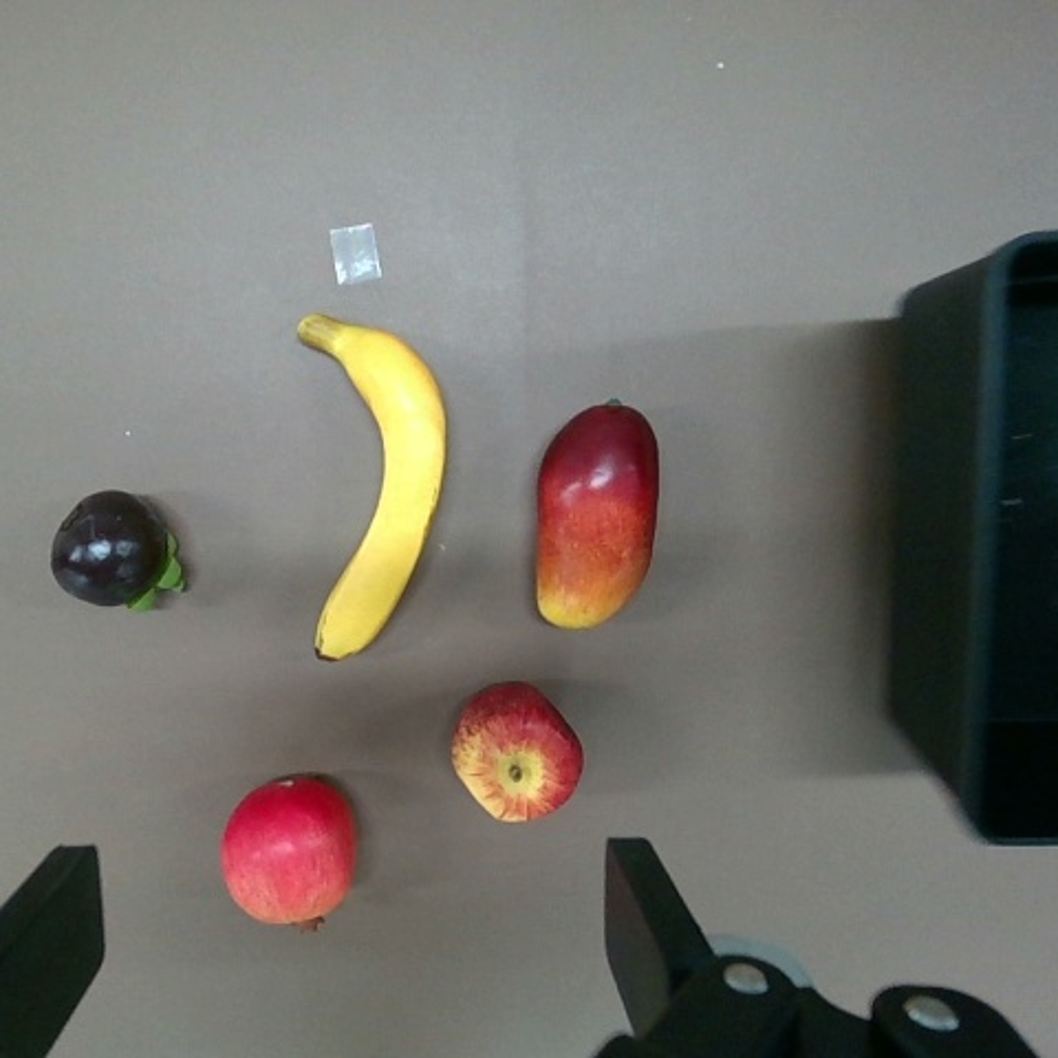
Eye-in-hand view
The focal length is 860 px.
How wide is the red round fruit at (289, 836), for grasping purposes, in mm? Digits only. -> 74
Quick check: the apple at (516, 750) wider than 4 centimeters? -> Yes
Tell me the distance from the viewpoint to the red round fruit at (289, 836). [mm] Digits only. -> 461
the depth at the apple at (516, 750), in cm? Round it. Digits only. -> 45
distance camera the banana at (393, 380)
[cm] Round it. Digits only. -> 45
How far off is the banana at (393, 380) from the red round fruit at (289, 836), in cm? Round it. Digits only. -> 25
